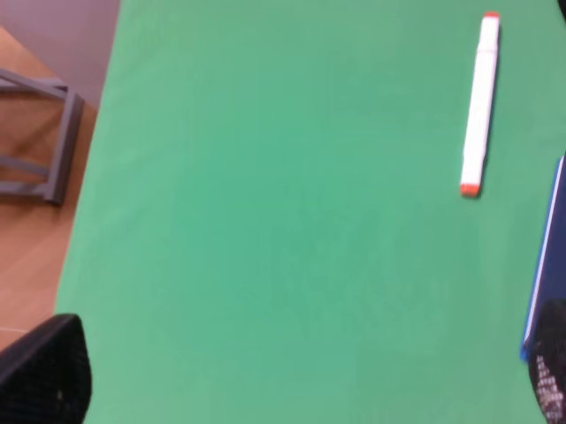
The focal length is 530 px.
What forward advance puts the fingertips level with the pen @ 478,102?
Approximately 31.5 centimeters.
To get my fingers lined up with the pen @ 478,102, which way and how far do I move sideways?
Right: 14.5 centimeters.
